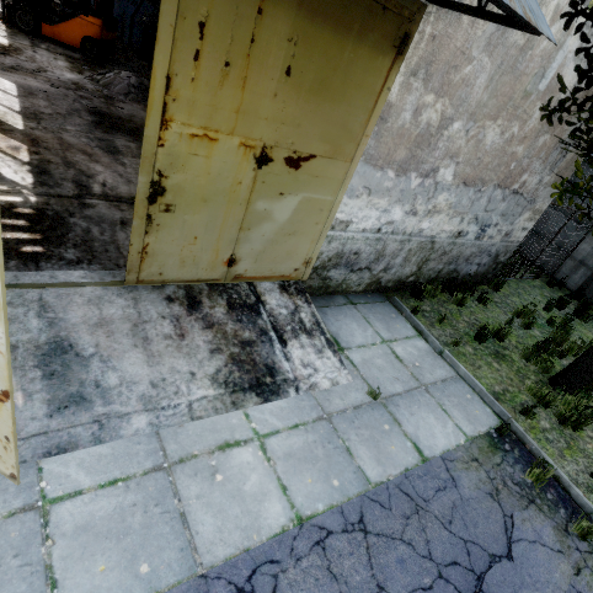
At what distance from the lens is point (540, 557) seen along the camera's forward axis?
14.2 ft

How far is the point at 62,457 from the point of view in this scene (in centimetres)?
359

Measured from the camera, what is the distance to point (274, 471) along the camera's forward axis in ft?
13.6

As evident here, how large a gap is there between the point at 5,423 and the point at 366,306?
5.88 meters

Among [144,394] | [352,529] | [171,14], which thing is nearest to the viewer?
[171,14]

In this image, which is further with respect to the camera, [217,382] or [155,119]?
[217,382]

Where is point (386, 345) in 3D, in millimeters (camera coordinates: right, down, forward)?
(1565, 836, 6699)

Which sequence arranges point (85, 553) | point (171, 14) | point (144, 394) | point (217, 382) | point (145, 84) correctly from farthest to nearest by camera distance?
point (145, 84) → point (217, 382) → point (144, 394) → point (171, 14) → point (85, 553)

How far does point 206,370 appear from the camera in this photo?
4.76 metres

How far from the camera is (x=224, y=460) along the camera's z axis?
4.06 m

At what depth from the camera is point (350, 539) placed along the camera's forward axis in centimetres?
384

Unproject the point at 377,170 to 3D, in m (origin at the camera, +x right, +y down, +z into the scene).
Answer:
(1.21, -1.88, 5.84)

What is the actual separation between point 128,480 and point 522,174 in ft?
27.9

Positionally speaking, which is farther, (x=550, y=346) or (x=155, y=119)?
(x=550, y=346)

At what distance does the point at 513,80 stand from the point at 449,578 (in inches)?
267

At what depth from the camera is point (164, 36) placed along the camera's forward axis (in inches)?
140

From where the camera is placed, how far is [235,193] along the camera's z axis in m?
4.92

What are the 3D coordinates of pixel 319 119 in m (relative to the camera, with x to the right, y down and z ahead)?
(0.29, -2.14, 4.81)

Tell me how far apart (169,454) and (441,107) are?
5.71m

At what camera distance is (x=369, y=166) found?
226 inches

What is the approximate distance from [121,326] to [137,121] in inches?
285

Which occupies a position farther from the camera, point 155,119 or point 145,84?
point 145,84

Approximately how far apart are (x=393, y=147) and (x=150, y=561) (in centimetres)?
561
